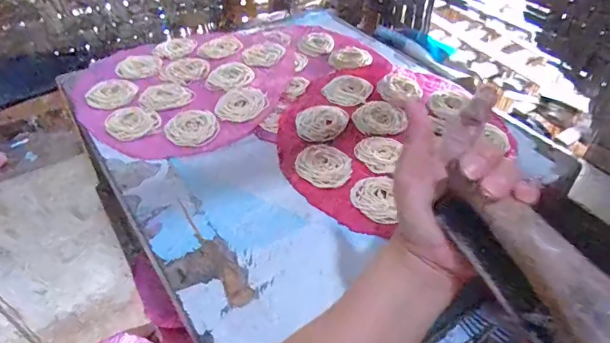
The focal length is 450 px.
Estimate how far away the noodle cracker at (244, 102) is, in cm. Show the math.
Endpoints: (214, 109), (268, 101)
Actual span ≈ 8.2 cm
Apparent span = √((268 − 214)² + (109 − 101)²) = 55 px
Depth = focal length × actual span / apparent span = 450 × 8.2 / 55 = 67.1 cm
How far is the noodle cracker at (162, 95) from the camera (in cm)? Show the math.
Endpoints: (137, 101), (192, 91)
Actual span ≈ 8.5 cm
Apparent span = √((192 − 137)² + (101 − 91)²) = 56 px
Depth = focal length × actual span / apparent span = 450 × 8.5 / 56 = 68.3 cm
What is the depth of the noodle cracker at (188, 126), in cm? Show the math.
Endpoints: (164, 127), (220, 127)
Actual span ≈ 7.9 cm
Apparent span = 220 − 164 = 56 px
Depth = focal length × actual span / apparent span = 450 × 7.9 / 56 = 63.5 cm
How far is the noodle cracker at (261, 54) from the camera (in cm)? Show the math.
Endpoints: (241, 52), (285, 52)
Actual span ≈ 7.6 cm
Apparent span = 285 − 241 = 44 px
Depth = focal length × actual span / apparent span = 450 × 7.6 / 44 = 77.7 cm
